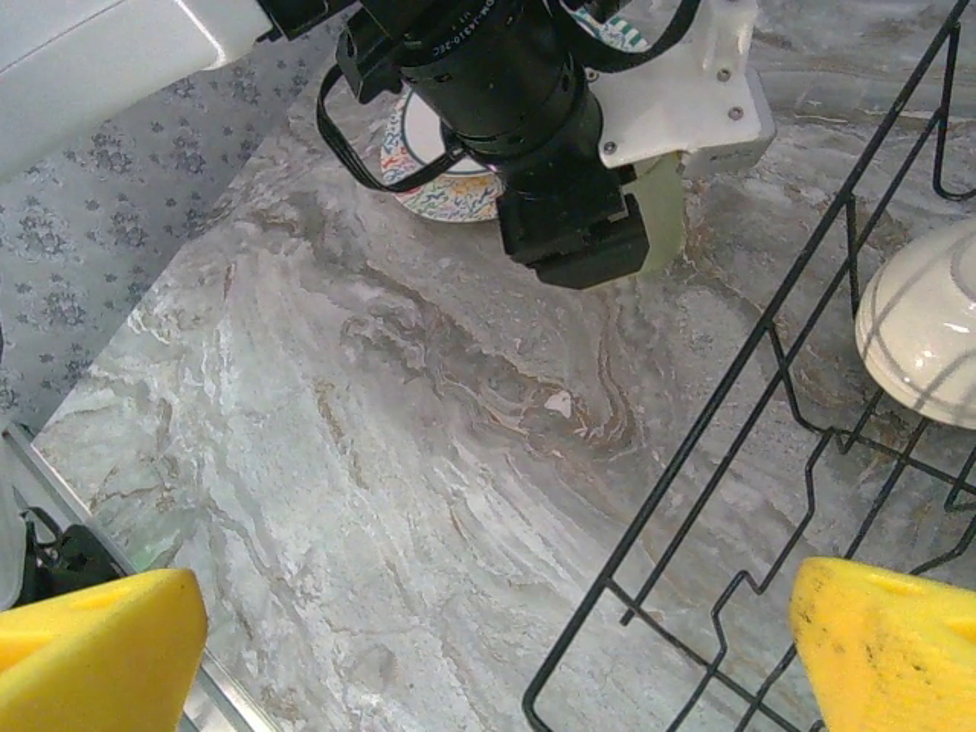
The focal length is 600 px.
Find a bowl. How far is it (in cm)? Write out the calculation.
Position in the image: (917, 313)
Edges: (915, 240), (915, 410)
Apparent size = 410 - 240 = 170 px
Physical size ~ 8.9 cm
Depth = focal length * physical size / apparent size = 600 * 8.9 / 170 = 31.4 cm
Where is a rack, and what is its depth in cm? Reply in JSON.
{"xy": [831, 438], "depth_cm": 35.2}
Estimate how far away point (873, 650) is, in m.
0.075
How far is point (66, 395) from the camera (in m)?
0.716
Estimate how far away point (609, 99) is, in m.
0.268
